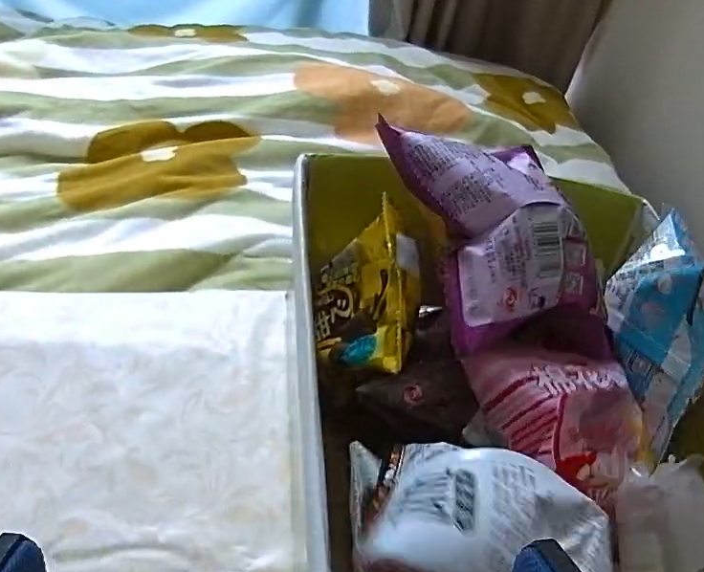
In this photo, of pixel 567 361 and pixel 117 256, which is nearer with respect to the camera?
pixel 567 361

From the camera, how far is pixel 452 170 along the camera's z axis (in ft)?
1.048

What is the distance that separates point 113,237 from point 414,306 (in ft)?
1.867

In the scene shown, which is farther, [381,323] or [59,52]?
[59,52]

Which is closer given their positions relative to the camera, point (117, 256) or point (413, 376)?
point (413, 376)

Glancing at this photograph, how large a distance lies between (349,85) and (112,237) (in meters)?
0.556

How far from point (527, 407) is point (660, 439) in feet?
0.280

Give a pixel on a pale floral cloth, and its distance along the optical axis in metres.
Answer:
(91,511), 0.325 metres

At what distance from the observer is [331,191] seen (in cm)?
38.9

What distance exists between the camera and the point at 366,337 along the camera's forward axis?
0.320m

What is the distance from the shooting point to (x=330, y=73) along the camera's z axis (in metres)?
1.118

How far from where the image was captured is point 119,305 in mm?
458

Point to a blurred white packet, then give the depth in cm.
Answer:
(670, 550), 24.0 cm

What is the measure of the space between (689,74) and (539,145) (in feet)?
1.217

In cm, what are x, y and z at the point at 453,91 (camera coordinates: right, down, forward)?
(23.5, -44.2, 127.1)

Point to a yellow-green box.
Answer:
(306, 406)

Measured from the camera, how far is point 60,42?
1.104 m

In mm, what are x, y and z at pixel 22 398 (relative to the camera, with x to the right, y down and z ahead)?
(-236, 75, 371)

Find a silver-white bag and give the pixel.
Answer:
(473,540)

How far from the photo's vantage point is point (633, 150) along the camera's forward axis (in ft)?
3.915

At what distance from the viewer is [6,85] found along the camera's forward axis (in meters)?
0.956
